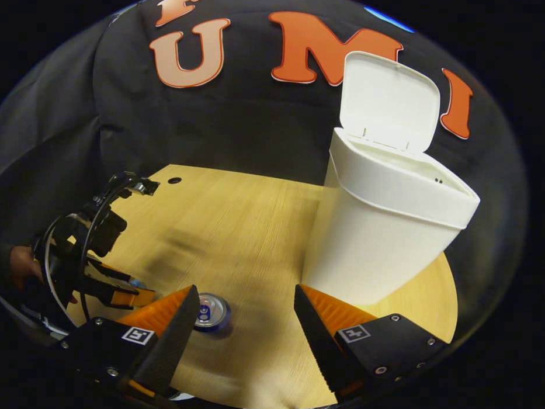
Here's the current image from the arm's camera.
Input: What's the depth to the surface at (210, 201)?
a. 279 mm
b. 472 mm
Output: b. 472 mm
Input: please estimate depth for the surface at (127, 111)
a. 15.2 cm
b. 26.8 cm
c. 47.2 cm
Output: c. 47.2 cm
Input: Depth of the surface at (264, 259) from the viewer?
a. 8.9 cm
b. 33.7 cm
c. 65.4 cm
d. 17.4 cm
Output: b. 33.7 cm
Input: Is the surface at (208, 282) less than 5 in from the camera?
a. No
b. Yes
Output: a. No
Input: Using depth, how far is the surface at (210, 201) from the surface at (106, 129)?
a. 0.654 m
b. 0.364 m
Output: a. 0.654 m
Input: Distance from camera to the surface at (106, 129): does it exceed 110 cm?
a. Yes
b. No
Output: b. No
